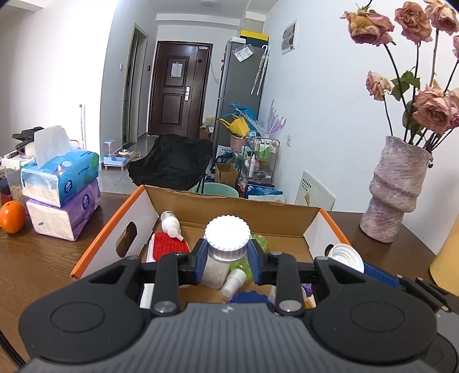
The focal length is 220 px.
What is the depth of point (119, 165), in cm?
240.1
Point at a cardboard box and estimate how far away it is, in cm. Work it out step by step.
Position in the image: (227, 174)
Edge pixels: (216, 171), (237, 177)
Size in pixels = √((237 - 216)² + (177 - 171)²) = 22 px
Physical size ≈ 23.7 cm
Depth = focal length × physical size / size in pixels = 220 × 23.7 / 22 = 237.0 cm
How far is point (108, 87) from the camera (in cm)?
217.6
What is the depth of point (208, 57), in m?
3.821
